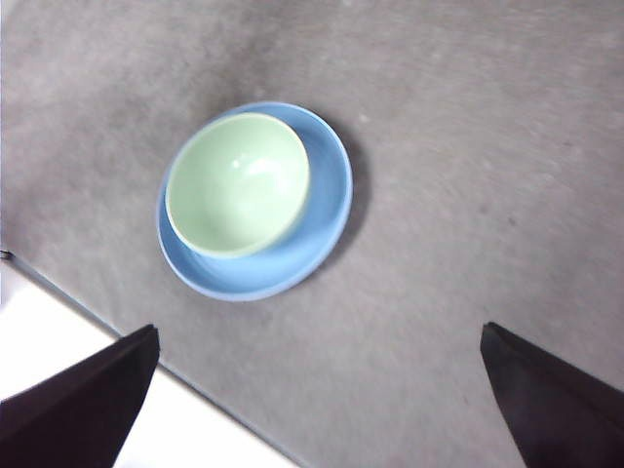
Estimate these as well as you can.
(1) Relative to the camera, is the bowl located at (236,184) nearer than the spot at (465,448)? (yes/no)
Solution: No.
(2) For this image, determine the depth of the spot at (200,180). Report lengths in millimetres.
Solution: That's 425 mm.
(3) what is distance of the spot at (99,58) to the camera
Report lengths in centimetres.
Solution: Close to 56.6 cm.
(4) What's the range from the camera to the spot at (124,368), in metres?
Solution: Its depth is about 0.104 m.
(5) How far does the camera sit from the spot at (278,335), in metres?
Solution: Around 0.392 m.
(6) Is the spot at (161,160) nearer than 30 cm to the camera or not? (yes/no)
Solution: No.
